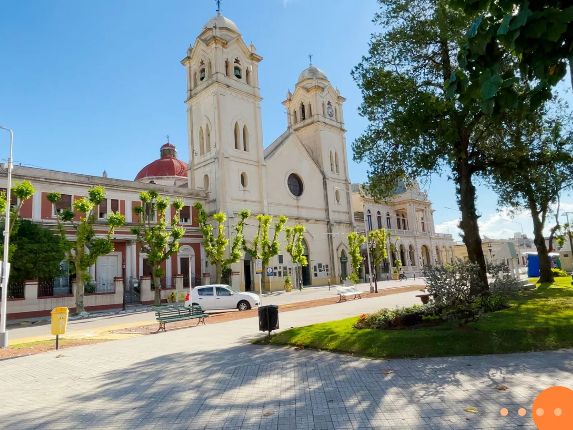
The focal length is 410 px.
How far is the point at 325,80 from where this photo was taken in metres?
52.0

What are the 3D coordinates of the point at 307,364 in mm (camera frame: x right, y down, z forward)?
(395, 2796, 7577)

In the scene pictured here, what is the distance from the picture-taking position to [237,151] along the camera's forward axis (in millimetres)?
39448

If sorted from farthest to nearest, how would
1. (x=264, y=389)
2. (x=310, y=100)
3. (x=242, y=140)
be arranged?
(x=310, y=100), (x=242, y=140), (x=264, y=389)

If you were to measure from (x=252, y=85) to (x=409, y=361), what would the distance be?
39315 mm

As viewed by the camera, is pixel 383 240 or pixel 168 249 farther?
pixel 383 240

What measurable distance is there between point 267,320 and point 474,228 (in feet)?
24.8

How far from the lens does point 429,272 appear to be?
977cm

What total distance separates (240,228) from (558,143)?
24.4 m

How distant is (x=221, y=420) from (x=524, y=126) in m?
13.8

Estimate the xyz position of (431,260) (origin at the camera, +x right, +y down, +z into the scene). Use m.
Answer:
(22.80, 7.08, 62.42)

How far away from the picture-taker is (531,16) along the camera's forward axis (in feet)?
11.0

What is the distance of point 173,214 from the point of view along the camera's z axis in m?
35.5

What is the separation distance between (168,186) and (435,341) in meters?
31.7

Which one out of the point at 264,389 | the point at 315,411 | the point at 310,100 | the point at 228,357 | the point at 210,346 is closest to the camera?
the point at 315,411

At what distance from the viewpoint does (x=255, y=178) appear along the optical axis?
40.6 metres

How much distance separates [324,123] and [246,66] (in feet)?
40.1

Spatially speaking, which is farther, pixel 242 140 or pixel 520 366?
pixel 242 140

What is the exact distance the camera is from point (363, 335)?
9290 millimetres

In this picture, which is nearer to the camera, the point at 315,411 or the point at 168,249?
the point at 315,411

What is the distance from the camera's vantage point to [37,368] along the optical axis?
962 centimetres

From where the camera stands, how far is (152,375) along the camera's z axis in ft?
25.1

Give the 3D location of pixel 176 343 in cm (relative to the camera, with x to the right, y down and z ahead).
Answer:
(-309, 364, 1179)
